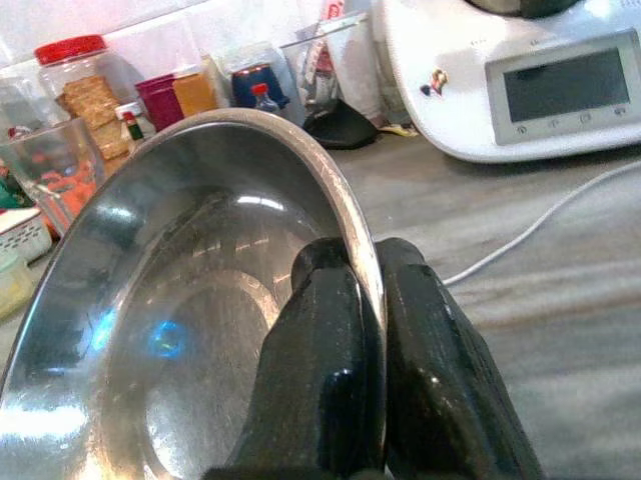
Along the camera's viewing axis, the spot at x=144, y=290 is 7 in out.
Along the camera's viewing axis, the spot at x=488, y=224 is 12 in out.
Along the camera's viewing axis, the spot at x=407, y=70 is 15 in out.
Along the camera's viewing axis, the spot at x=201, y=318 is 6 in out.
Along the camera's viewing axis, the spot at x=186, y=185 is 7 in out.
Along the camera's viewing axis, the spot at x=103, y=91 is 25 in out.
